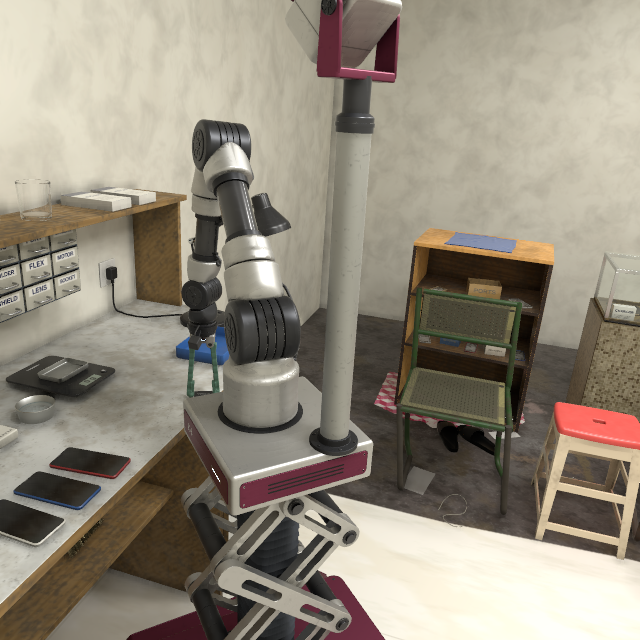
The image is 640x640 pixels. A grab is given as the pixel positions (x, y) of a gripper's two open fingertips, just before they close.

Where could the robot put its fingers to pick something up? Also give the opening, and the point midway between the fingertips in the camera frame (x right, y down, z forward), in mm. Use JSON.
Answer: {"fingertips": [[39, 504], [73, 477]], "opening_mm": 87, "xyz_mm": [-496, 322, 1085]}

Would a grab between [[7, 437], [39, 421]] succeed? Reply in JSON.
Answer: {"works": false, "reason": "finger_hits_object"}

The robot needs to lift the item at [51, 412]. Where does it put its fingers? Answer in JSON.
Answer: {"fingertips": [[24, 425], [55, 411]]}

